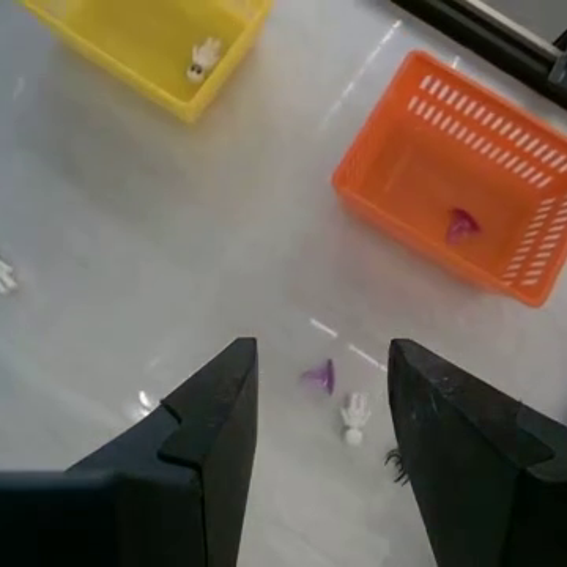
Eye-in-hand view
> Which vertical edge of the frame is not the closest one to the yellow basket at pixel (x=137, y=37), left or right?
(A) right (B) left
(A) right
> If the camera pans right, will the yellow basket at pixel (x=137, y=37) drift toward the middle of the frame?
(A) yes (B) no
(B) no
